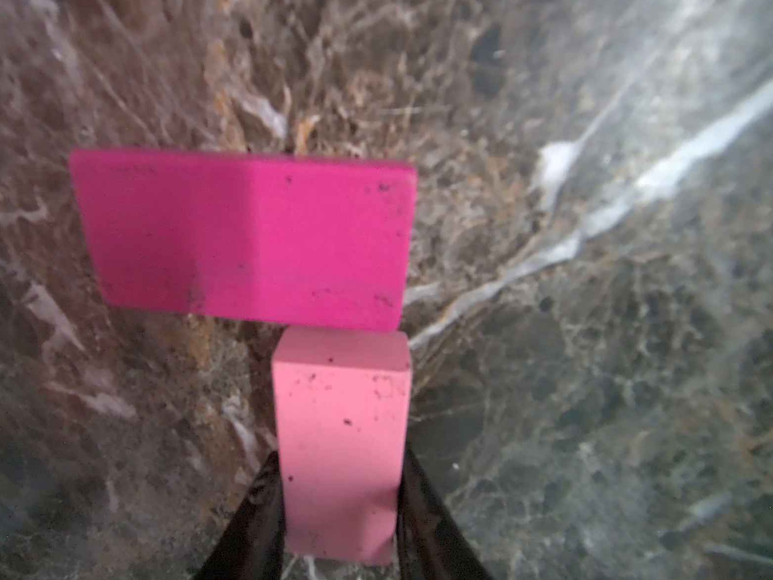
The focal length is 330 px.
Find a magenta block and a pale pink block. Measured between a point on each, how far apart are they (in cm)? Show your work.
Magenta block: at (248, 236), depth ≈ 5.9 cm
Pale pink block: at (339, 402), depth ≈ 7.0 cm
Difference across the image ≈ 3.5 cm
Depth difference = 7.0 − 5.9 = 1.1 cm
Straight-line distance = √(difference across the image² + depth difference²) = √(3.5² + 1.1²) = 3.7 cm
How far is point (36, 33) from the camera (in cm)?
6.5
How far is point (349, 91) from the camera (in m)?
0.062
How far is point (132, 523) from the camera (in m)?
0.122
